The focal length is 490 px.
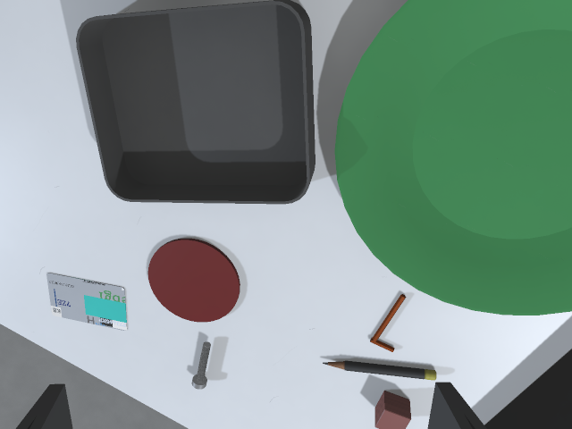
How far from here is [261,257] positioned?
43.7 centimetres

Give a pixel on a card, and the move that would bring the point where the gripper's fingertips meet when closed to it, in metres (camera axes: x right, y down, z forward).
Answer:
[88, 301], offset (-0.196, 0.054, 0.403)

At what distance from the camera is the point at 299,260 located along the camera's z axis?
431mm

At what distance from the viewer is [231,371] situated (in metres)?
0.498

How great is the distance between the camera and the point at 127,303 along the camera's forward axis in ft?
1.591

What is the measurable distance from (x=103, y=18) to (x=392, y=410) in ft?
1.322

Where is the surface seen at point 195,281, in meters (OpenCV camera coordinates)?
(-0.085, 0.063, 0.455)

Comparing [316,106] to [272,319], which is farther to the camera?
[272,319]

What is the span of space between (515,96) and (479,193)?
0.239 ft

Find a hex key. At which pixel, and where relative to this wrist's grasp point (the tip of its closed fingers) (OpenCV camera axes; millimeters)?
[385, 324], offset (93, 61, 350)

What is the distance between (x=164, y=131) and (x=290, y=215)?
0.411 feet

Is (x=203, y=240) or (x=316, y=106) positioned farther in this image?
(x=203, y=240)

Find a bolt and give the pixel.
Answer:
(200, 376)

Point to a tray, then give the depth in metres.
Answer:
[203,102], 0.383 metres

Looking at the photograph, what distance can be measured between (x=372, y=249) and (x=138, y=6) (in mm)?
256

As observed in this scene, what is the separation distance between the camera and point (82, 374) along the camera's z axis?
718mm

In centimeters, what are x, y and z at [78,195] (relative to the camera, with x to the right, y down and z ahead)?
(-19.2, -1.8, 44.2)

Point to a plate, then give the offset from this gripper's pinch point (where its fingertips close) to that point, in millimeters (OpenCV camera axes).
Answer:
(494,152), offset (155, -79, 275)

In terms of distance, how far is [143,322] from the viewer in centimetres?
49.1

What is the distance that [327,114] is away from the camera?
0.375m

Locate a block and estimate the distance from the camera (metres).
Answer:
[392, 412], 0.452 metres

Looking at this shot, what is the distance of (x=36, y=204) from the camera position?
454 mm
